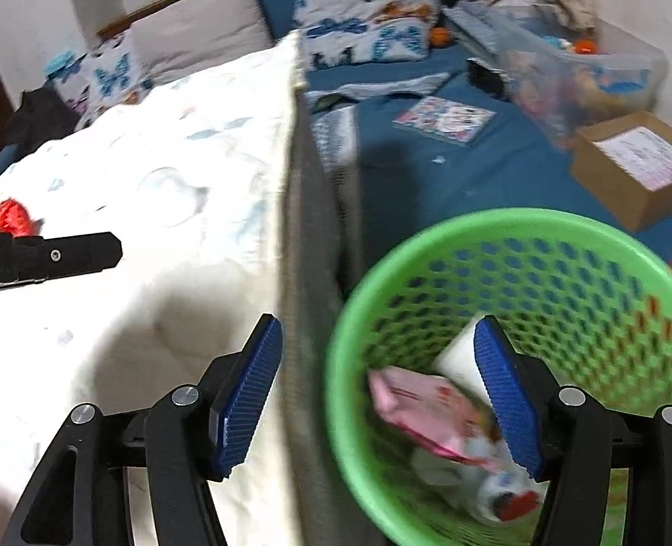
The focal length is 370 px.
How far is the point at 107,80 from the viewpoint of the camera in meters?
1.34

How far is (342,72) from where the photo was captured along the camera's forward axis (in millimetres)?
1203

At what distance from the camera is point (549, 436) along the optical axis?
0.215 ft

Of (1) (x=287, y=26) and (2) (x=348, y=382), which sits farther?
(1) (x=287, y=26)

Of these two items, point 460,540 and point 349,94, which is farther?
point 349,94

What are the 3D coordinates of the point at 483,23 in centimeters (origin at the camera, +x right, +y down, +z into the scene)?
(48.6, -83.8, 98.8)

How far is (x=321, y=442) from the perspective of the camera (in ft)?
0.65

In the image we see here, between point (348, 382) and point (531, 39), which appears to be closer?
point (348, 382)

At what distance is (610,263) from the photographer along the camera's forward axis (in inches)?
9.51

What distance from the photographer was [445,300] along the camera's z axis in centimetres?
31.9

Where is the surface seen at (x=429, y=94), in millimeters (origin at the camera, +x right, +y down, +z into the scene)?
(261, -505, 949)

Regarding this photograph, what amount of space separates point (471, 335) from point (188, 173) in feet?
1.02

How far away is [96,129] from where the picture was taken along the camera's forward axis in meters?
0.54

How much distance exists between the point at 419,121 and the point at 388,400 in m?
0.80

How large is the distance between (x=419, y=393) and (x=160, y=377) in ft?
0.57

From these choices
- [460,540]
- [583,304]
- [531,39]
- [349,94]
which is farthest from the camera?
[349,94]

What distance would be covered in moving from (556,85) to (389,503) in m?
0.80

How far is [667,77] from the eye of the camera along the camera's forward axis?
49.1 cm

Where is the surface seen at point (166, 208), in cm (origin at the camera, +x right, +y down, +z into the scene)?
(-15.7, -5.5, 31.7)

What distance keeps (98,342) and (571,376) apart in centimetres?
44.6

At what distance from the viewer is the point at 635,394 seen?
23.3 cm

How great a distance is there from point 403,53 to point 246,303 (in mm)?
1258

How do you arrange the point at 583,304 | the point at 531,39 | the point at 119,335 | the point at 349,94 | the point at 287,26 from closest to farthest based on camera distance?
the point at 119,335 → the point at 583,304 → the point at 531,39 → the point at 349,94 → the point at 287,26
